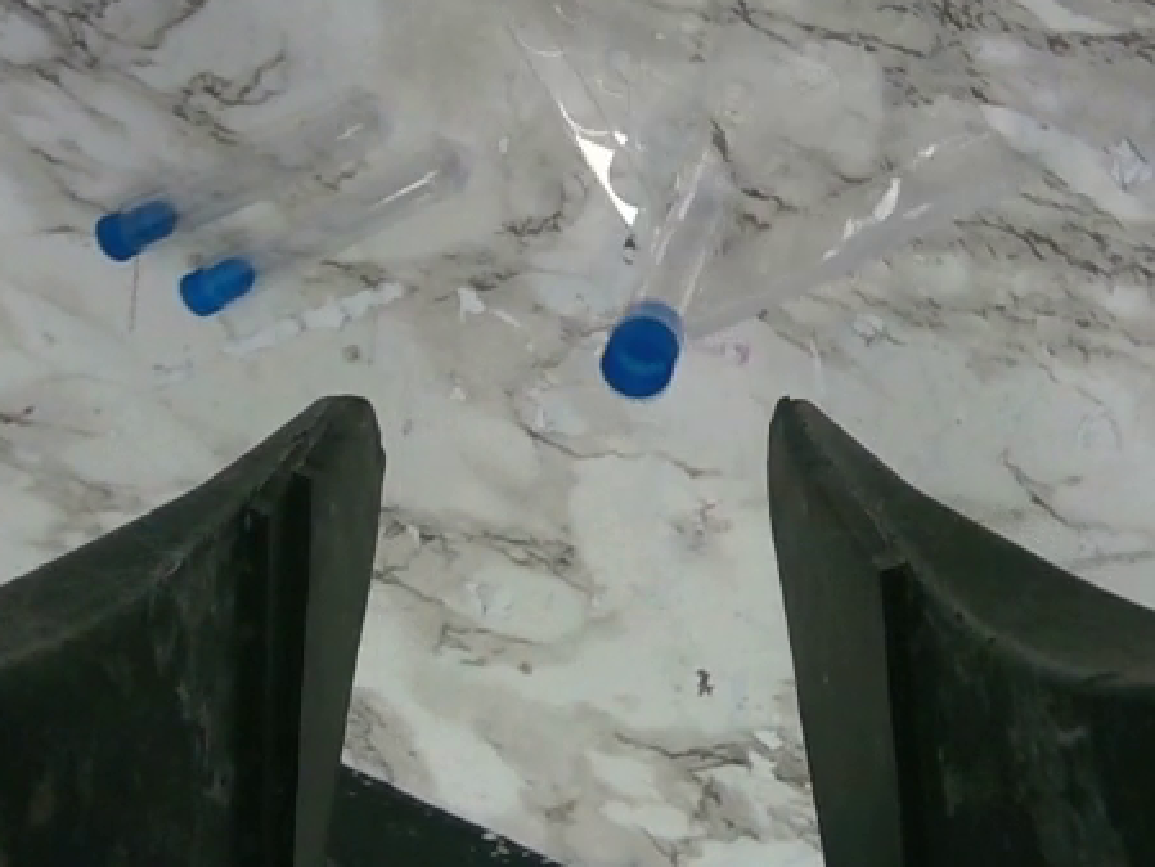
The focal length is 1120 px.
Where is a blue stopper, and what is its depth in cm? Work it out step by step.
Position in the image: (129, 230)
Opposite edges: (98, 243), (176, 217)
Size in the image = √((176 − 98)² + (243 − 217)²) = 82 px
Physical size ≈ 2.2 cm
Distance from the camera = focal length × physical size ÷ size in the image = 1120 × 2.2 ÷ 82 = 30.0 cm
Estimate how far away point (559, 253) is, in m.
0.281
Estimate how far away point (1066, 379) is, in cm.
26.9
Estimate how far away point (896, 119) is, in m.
0.253
